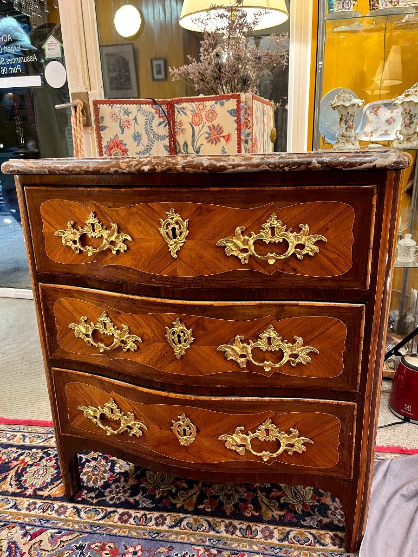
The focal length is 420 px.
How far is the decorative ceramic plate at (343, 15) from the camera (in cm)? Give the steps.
Edge pixels: (325, 16), (361, 13)
True size ≈ 14.4 cm
Apparent size = √((361 - 325)² + (16 - 13)²) = 36 px
Distance from the camera = focal length × true size / apparent size = 420 × 14.4 / 36 = 168.0 cm
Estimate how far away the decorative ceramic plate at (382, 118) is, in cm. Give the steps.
Edge pixels: (362, 120), (401, 120)
True size ≈ 16.8 cm
Apparent size = 401 - 362 = 39 px
Distance from the camera = focal length × true size / apparent size = 420 × 16.8 / 39 = 180.9 cm
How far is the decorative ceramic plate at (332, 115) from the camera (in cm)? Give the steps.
Edge pixels: (334, 88), (334, 144)
True size ≈ 24.0 cm
Apparent size = 144 - 88 = 56 px
Distance from the camera = focal length × true size / apparent size = 420 × 24.0 / 56 = 180.0 cm
